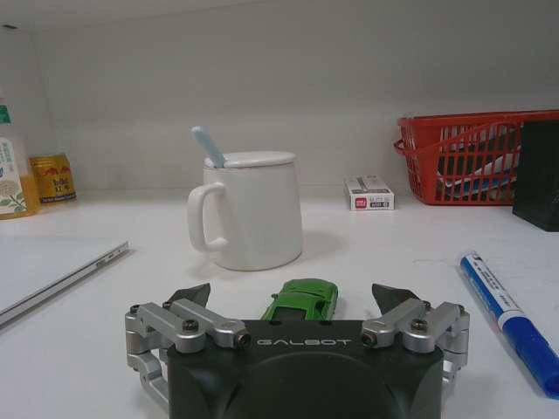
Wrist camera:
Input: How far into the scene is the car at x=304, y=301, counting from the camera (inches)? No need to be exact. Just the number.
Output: 8
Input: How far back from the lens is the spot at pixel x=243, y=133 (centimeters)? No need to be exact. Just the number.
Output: 63
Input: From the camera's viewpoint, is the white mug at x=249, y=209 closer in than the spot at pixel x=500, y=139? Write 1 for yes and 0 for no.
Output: 1
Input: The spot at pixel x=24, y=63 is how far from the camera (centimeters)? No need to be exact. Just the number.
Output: 66
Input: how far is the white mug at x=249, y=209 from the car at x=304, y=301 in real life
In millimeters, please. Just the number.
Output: 100
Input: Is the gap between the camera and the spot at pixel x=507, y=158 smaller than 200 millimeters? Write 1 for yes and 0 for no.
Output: 0
